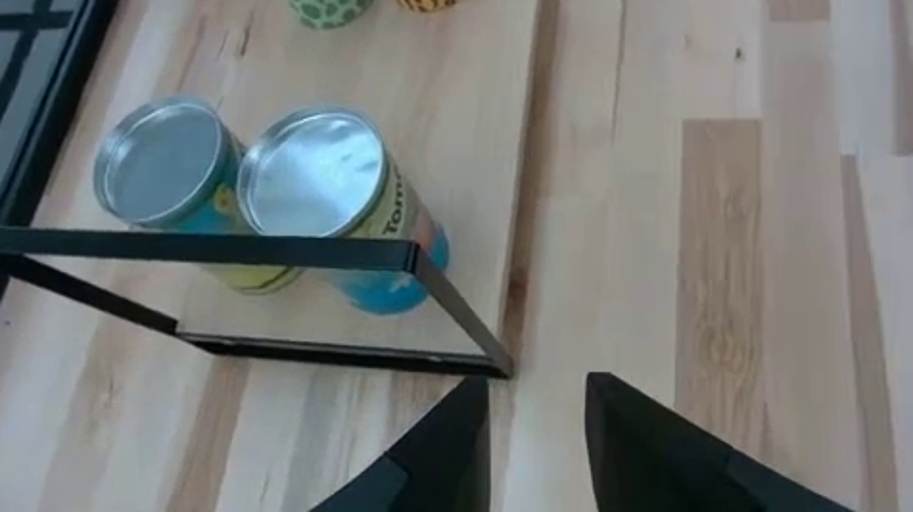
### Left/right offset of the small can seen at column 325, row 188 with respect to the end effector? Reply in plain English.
Seen from the wrist camera, the small can seen at column 325, row 188 is offset from the fingertips by 77 millimetres to the left.

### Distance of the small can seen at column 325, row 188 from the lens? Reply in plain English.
From the viewpoint of this photo, the small can seen at column 325, row 188 is 268 millimetres away.

